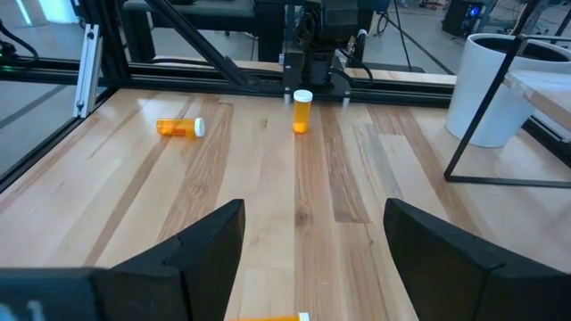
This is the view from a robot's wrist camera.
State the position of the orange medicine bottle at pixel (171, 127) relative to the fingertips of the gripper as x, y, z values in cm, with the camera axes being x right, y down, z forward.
-18.0, -6.7, 30.6
